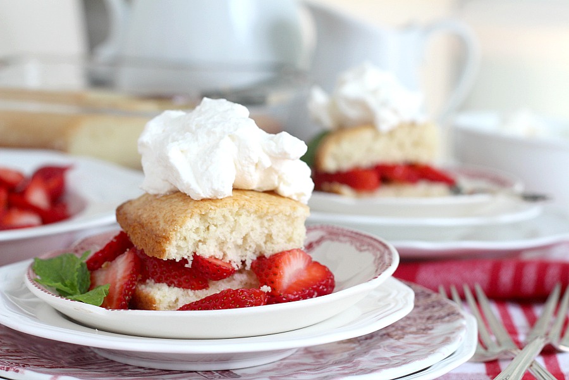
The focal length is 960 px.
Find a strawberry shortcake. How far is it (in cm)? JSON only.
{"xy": [213, 218], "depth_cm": 42.8}
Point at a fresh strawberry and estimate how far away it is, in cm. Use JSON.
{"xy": [229, 300], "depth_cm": 39.9}
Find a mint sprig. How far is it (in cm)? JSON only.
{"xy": [69, 278], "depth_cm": 43.2}
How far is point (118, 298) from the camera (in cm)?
41.7
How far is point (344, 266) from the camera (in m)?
0.46
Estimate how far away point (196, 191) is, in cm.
42.9
